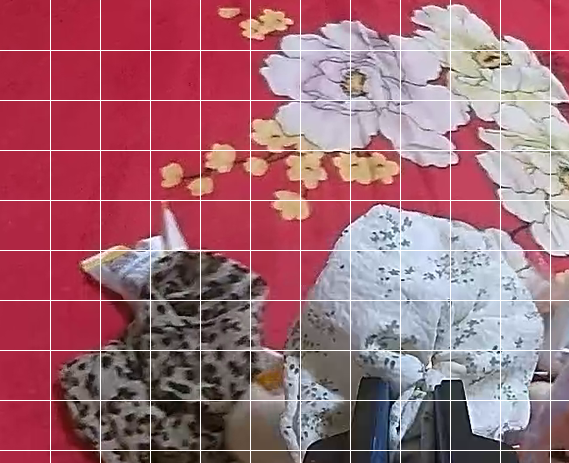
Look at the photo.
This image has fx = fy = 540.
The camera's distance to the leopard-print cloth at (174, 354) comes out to 8.4 inches.
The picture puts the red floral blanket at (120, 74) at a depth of 14.4 inches.
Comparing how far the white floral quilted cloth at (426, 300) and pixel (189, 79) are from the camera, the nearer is the white floral quilted cloth at (426, 300).
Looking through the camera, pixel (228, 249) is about 11.7 inches away.
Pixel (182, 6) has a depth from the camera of 16.6 inches.
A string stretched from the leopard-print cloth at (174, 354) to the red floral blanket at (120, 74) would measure 9.2 inches.
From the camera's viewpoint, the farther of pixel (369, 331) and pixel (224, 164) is pixel (224, 164).
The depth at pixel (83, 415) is 8.3 inches.
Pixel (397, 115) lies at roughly 15.3 inches from the camera.
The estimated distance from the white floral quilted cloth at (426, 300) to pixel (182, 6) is 15.1 inches.
